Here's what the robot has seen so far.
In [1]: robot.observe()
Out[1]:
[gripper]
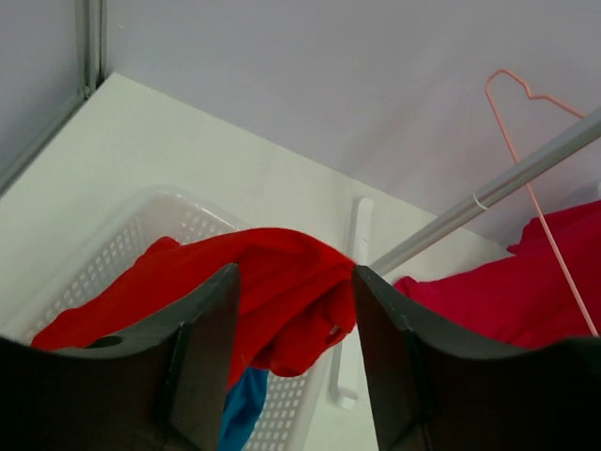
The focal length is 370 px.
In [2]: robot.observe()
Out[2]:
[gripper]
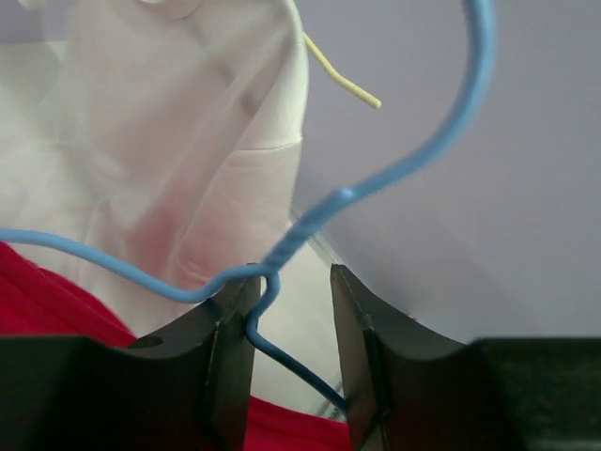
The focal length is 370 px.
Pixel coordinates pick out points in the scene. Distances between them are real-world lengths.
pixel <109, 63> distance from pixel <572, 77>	0.494 metres
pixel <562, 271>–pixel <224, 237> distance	0.478 metres
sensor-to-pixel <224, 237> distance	0.279 metres
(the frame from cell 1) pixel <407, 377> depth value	0.078 metres
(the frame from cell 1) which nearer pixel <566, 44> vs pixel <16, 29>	Pixel <16, 29>
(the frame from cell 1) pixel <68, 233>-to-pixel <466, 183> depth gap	0.266 metres
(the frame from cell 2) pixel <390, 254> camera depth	0.667 metres
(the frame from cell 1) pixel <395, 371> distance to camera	0.088 metres
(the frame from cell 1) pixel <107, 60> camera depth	0.603 metres
